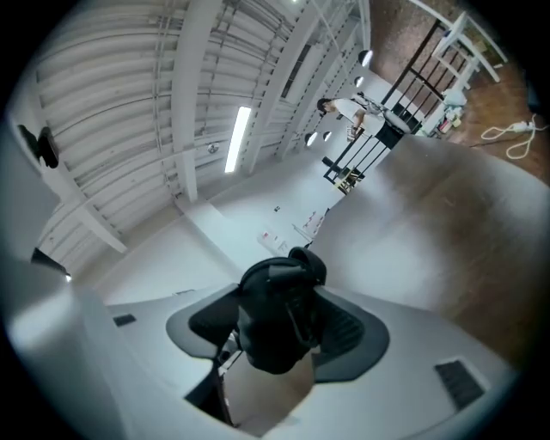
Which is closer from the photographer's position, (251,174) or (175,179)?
(175,179)

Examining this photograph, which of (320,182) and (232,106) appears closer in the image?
(232,106)

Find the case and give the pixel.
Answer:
[276,323]

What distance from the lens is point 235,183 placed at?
3.305 m

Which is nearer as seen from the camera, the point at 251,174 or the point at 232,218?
the point at 232,218

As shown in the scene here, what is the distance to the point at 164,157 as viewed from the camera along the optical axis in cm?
131.6

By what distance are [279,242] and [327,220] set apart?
6.052ft

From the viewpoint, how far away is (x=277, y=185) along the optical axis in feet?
12.935

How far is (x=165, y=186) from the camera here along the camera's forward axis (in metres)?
1.932

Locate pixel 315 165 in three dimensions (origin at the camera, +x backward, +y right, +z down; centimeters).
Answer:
(-548.2, 189.5, -236.0)

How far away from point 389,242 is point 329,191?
16.542 feet

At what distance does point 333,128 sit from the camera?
4666mm

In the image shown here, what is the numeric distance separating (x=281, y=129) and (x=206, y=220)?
3.644 m

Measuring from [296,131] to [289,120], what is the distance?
436mm

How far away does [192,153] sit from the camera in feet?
5.258

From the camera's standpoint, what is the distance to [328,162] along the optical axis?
3443 millimetres

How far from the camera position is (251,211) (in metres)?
3.129

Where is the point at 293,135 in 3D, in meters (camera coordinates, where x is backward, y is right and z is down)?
(-4.068, 0.685, -2.876)
